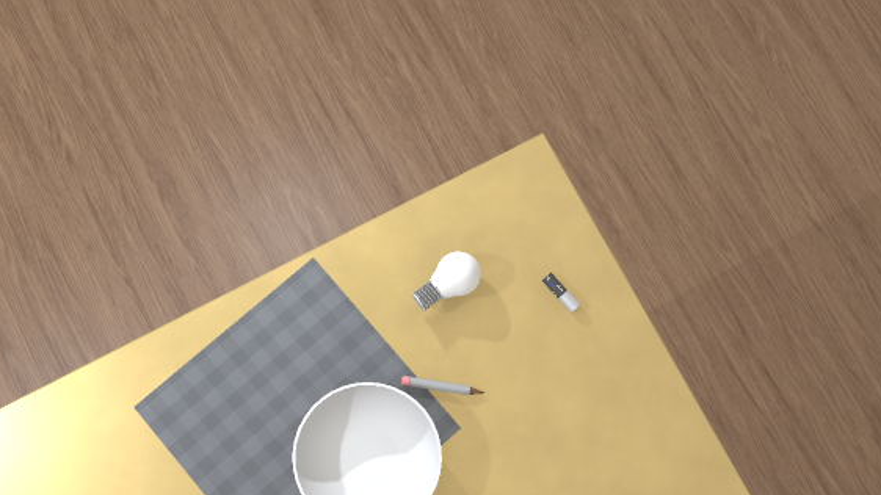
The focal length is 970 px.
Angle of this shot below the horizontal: 77 deg
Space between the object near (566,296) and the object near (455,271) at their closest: 73 mm
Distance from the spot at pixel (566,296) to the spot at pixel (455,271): 134 mm
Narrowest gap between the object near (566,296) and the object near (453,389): 134 mm
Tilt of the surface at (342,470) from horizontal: 4 deg
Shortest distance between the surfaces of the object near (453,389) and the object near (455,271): 75 mm
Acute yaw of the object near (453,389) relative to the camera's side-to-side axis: 8 deg
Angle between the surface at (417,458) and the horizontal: 40 deg
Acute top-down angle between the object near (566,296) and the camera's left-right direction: 48 deg
